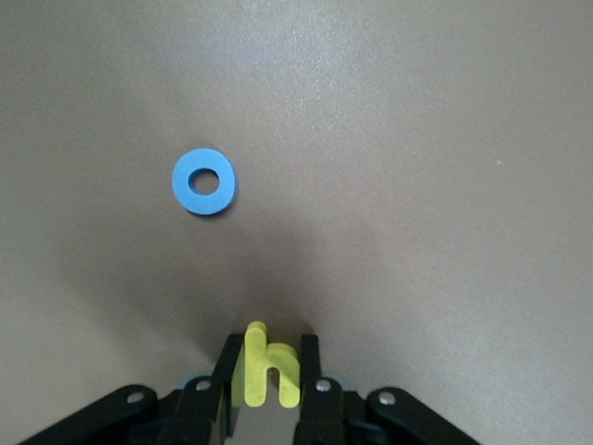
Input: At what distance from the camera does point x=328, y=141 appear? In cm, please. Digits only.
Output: 15
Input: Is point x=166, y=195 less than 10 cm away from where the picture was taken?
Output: No
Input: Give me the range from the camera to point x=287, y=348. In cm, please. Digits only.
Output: 16
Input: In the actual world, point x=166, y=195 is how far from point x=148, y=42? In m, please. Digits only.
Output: 0.06
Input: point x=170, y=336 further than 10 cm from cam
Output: Yes
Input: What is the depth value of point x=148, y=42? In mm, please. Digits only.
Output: 146
